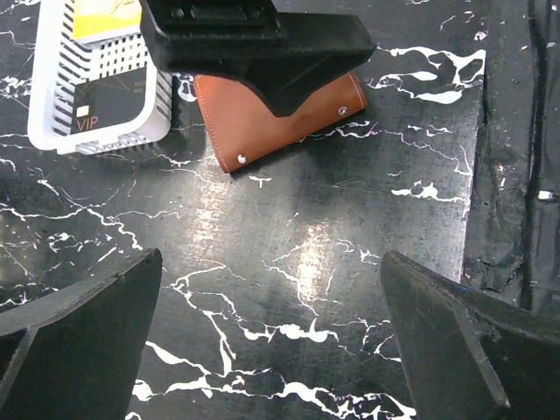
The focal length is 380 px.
### Which half of the frame is the worse place to drop a tool that must not touch the white basket near <72, 63>, right or left?
1: right 2: left
2

### Which way should the camera turn, left or right, for the white basket near <72, 63> to leave the frame before whatever is at the centre of the current view does?
1: right 2: left
1

